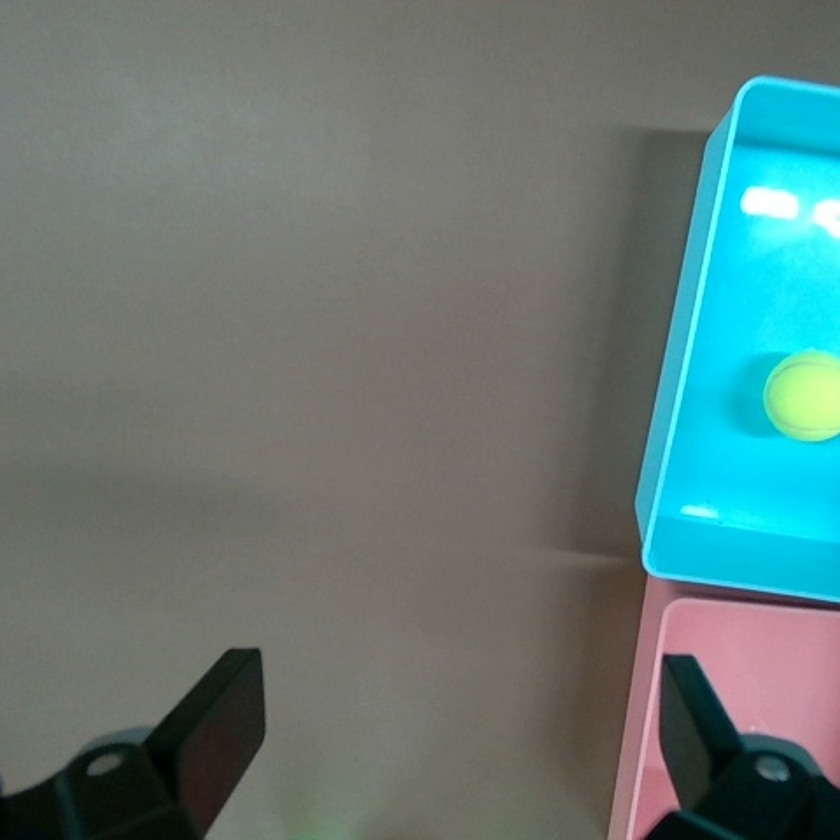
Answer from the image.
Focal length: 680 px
<question>What is the fingertip distance to the yellow-green tennis ball (centimetres)? Digits only.</question>
<answer>39.0</answer>
